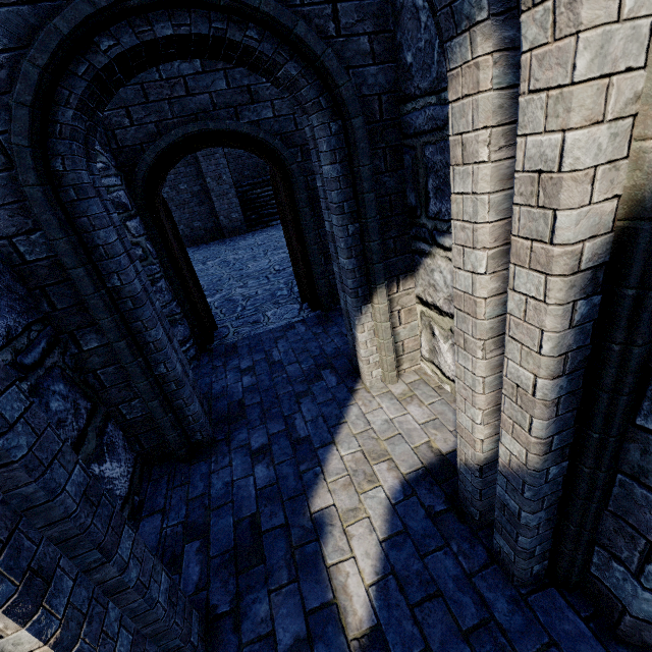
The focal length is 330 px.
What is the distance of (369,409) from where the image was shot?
127 inches

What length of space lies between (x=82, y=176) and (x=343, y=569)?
3.02 m

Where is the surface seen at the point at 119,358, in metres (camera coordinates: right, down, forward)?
(-1.62, 0.25, 2.55)

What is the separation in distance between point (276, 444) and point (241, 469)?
36cm

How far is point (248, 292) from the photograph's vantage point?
279 inches

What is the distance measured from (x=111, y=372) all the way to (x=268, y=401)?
1548 mm

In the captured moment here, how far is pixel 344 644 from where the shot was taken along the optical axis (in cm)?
171

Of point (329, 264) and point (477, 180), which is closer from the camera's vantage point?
point (477, 180)

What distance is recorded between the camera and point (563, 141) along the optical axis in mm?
823

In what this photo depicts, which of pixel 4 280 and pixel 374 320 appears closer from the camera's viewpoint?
pixel 4 280

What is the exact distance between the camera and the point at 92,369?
102 inches

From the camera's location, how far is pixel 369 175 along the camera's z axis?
254cm

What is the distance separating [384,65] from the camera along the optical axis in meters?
2.38

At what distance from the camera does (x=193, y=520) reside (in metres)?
2.53

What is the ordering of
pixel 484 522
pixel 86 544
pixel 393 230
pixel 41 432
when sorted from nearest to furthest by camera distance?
pixel 41 432 < pixel 86 544 < pixel 484 522 < pixel 393 230

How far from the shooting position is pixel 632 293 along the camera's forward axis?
3.15 ft

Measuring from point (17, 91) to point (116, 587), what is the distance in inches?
101

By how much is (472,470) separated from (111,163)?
460 cm

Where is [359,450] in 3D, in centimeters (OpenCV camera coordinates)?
(28, 107, 279)

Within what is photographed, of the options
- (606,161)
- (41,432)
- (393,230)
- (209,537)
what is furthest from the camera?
(393,230)

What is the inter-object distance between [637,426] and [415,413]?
1.97m

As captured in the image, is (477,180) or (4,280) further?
(4,280)

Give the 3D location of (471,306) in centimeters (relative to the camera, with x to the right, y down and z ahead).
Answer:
(64, -9, 143)
